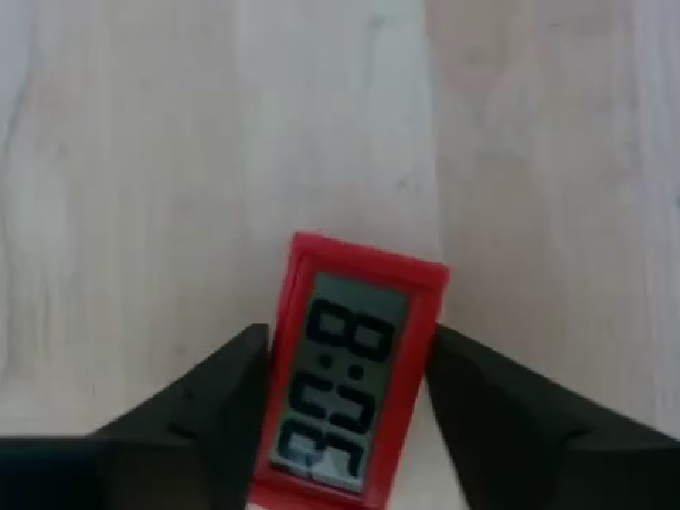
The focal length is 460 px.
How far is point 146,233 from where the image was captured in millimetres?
109

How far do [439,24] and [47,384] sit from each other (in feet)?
0.426

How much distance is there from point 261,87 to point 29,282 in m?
0.076

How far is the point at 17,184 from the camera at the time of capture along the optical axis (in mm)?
109

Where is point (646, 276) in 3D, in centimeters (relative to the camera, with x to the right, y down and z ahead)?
(6.9, 0.5, 10.8)

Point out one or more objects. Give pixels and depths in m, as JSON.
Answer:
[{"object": "red clock", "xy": [349, 374], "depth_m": 0.094}]

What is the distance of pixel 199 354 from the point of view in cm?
11.0

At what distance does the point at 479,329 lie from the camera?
10.9cm

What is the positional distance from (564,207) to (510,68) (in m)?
0.034

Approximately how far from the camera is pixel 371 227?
0.109m

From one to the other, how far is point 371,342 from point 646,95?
0.083 meters

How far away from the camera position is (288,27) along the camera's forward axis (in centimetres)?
10.8

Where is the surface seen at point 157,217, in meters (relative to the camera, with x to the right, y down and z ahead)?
(-0.045, -0.009, 0.109)

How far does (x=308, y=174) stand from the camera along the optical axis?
10.9 cm

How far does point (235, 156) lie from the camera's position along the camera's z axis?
0.356ft
